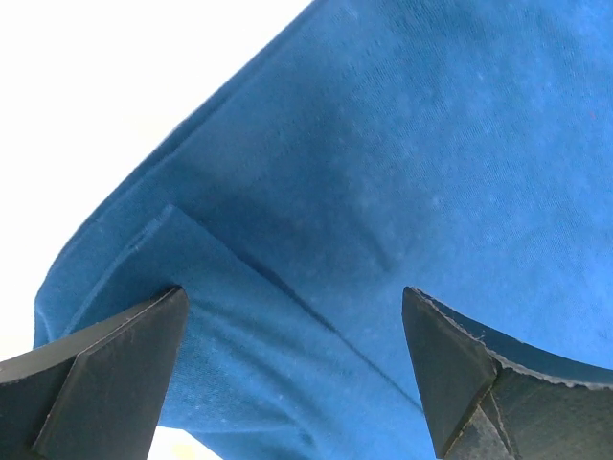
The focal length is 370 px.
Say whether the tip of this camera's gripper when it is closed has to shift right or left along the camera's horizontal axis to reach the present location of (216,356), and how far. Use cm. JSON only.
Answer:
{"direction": "left", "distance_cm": 3.1}

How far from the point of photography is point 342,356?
6.99 inches

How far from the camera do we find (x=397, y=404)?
0.200 metres

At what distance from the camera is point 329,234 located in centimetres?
14.9

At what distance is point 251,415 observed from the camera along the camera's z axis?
0.169 m

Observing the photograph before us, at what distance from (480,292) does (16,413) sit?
0.568 ft

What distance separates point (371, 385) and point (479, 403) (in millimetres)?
116

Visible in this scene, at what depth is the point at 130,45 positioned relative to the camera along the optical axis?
108mm

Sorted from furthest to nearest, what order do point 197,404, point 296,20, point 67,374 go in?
point 197,404 > point 296,20 > point 67,374

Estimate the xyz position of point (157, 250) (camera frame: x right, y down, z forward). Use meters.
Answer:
(-0.054, 0.006, 0.130)

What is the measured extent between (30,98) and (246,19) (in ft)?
0.225

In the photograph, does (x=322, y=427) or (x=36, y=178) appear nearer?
(x=36, y=178)

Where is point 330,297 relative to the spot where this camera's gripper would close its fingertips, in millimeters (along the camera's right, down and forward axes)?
(16, 3, 13)

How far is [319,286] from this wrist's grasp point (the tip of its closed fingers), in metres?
0.015

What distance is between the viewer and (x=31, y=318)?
144 mm

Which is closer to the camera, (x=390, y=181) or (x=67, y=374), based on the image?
(x=67, y=374)

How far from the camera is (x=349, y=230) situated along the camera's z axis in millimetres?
149

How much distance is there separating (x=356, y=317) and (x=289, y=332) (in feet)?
0.102

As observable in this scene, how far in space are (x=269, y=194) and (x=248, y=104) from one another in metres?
0.031

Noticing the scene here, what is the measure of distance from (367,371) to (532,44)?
0.154 meters

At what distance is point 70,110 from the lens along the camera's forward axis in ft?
0.372

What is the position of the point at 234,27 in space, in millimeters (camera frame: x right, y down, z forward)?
(-23, -61, 110)

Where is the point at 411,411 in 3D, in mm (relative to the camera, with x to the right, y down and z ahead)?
(54, 98, 205)

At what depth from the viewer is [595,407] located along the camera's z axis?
4.9cm

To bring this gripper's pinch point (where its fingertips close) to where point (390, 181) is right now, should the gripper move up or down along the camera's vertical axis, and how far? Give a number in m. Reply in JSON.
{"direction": "up", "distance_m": 0.044}

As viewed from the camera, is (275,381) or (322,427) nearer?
(275,381)

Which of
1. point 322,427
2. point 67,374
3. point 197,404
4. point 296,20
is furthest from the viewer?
point 322,427
